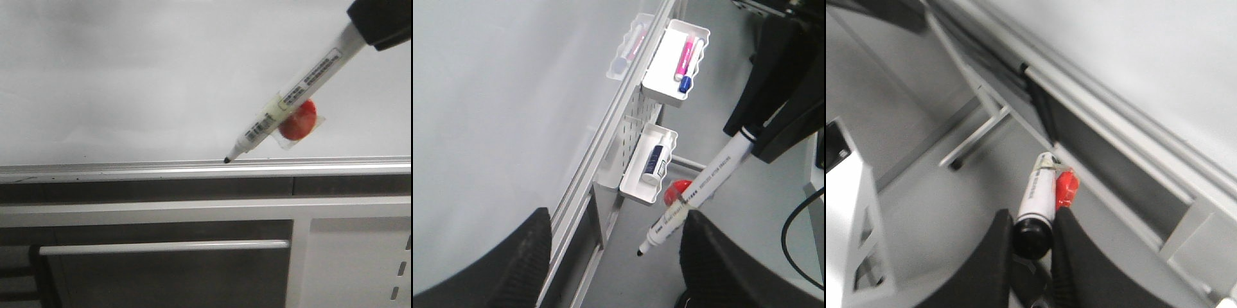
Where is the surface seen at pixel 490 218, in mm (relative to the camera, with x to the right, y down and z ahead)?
(-90, 54, 225)

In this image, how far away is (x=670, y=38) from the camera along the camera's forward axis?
2.076 ft

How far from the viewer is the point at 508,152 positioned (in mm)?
226

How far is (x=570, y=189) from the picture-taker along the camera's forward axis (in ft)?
1.057

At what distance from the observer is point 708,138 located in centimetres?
126.5

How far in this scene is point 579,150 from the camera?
0.324 meters

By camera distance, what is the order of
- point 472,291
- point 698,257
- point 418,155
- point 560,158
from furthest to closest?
point 560,158
point 418,155
point 698,257
point 472,291

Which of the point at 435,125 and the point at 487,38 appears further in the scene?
the point at 487,38

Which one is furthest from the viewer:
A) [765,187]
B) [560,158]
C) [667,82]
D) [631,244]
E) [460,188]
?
[765,187]

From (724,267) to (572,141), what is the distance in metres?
0.241

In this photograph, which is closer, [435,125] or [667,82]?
[435,125]

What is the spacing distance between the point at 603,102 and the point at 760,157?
0.211 meters

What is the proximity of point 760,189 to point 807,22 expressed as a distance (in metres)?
1.151

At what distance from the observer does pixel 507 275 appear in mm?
70

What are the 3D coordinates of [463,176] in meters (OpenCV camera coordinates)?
(-0.097, 0.022, 0.200)

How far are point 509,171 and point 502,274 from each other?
170 mm

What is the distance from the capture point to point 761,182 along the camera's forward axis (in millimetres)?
1217

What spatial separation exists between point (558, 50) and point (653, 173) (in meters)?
0.473

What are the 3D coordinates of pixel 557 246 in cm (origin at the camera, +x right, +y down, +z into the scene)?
(-6.6, 11.3, 34.1)

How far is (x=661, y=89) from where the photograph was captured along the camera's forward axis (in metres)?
0.565

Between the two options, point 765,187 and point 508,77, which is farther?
point 765,187

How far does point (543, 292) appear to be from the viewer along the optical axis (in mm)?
301

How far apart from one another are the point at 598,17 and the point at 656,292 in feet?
3.009
